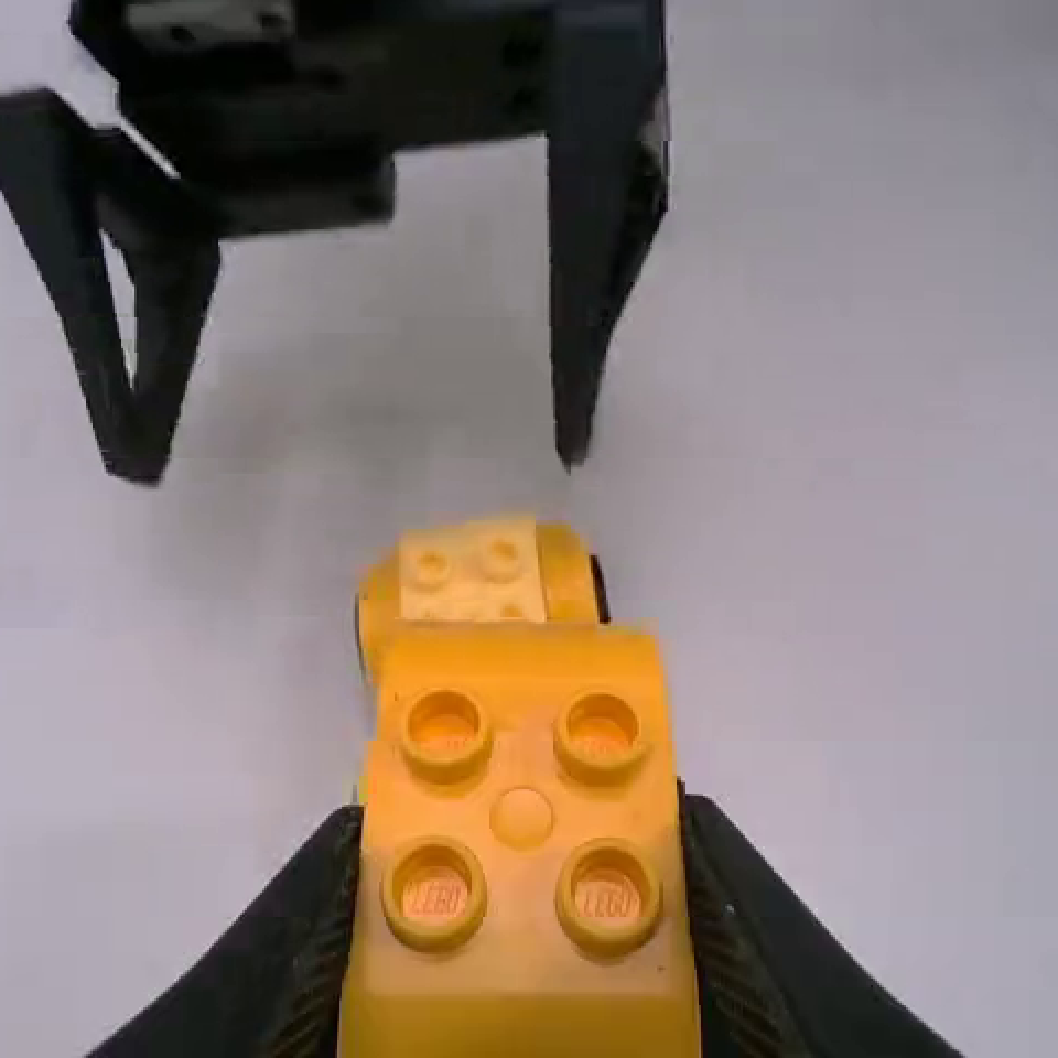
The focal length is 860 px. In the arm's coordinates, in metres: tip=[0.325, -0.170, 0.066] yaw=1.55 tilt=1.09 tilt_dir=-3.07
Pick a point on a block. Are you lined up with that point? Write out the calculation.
Block: at (519, 829)
Going straight down, the gripper lands at: (523, 849)
Gap right in the image ≈ 0.002 m
Gap up in the image ≈ -0.002 m
Image right, in the arm's axes = (cos(yaw), sin(yaw)) = (cos(1.55), sin(1.55)) = (0.021, 1.000)
Image up, in the arm's axes = (-sin(yaw), cos(yaw)) = (-1.000, 0.021)
Move = gap right · image right + gap up · image up = 0.002 · (0.021, 1.000) + (-0.002) · (-1.000, 0.021) = (0.002, 0.002) m
Goal = tip + move = (0.325, -0.170) + (0.002, 0.002) = (0.327, -0.168) m
Distance to move = √(0.002² + 0.002²) = 0.003 m
Lined up (within 0.02 m)? 0.003 < 0.02, so yes
